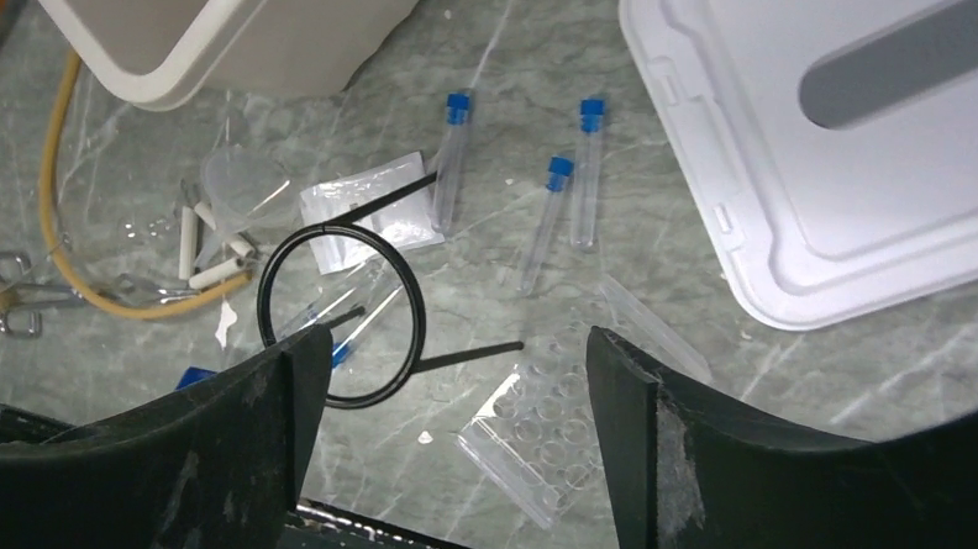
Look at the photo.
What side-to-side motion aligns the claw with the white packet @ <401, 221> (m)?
left 0.045
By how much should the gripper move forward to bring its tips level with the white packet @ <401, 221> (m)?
0.166
